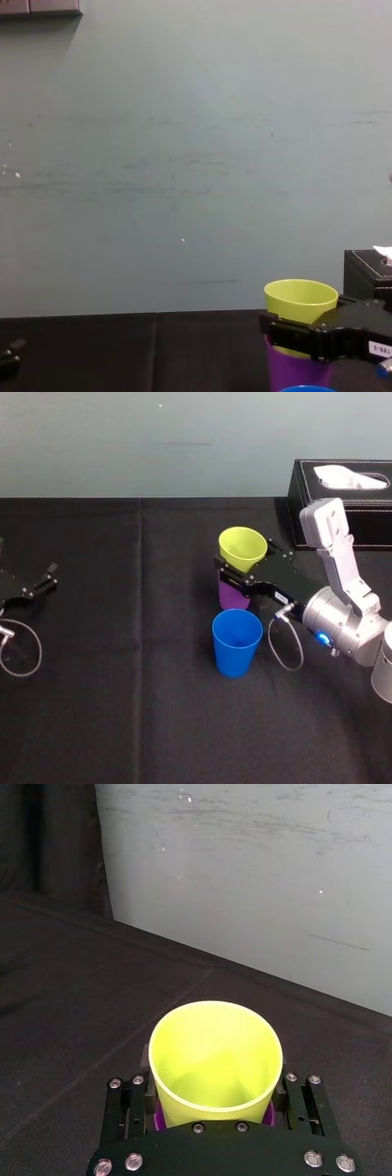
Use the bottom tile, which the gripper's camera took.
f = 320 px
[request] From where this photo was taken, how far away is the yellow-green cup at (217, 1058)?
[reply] The yellow-green cup at (217, 1058) has a depth from the camera of 18.5 centimeters.
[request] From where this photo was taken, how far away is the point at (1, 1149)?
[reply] The point at (1, 1149) has a depth from the camera of 23.1 centimeters.
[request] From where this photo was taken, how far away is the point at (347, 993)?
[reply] The point at (347, 993) has a depth from the camera of 66.1 centimeters.
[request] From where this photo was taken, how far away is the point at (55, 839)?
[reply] The point at (55, 839) has a depth from the camera of 74.6 centimeters.
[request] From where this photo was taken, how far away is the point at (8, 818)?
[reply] The point at (8, 818) has a depth from the camera of 67.4 centimeters.
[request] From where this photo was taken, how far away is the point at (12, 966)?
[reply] The point at (12, 966) has a depth from the camera of 45.3 centimeters.
